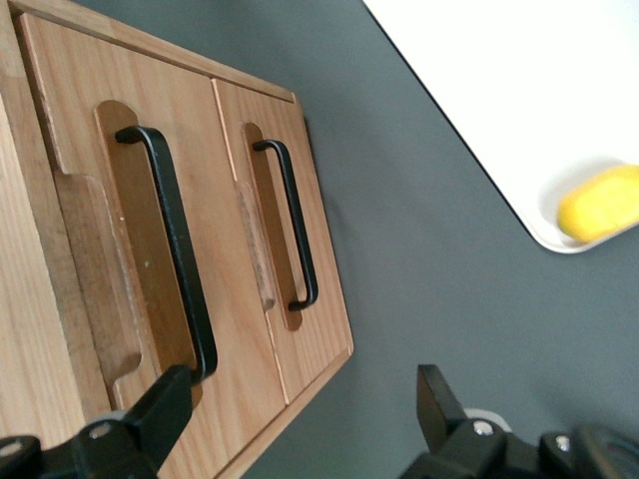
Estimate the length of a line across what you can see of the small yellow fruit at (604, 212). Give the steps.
True size ~ 5.0 cm
Edges: (591, 179), (613, 232)
Apparent size = sqrt((613 - 591)**2 + (232 - 179)**2) = 57 px
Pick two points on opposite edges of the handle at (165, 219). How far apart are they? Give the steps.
True size ~ 16.0 cm
Edges: (137, 126), (213, 371)
Apparent size = sqrt((213 - 137)**2 + (371 - 126)**2) = 257 px
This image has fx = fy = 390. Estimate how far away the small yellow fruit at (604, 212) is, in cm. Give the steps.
Depth = focal length * true size / apparent size = 390 * 5.0 / 57 = 34.2 cm
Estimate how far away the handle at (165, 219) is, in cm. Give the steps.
Depth = focal length * true size / apparent size = 390 * 16.0 / 257 = 24.3 cm
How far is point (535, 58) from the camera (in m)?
0.369
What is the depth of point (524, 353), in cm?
41.9
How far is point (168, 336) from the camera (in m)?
0.247
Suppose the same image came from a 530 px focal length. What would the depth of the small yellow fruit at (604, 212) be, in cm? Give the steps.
Depth = focal length * true size / apparent size = 530 * 5.0 / 57 = 46.5 cm
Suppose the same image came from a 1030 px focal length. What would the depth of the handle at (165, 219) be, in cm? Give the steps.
Depth = focal length * true size / apparent size = 1030 * 16.0 / 257 = 64.1 cm
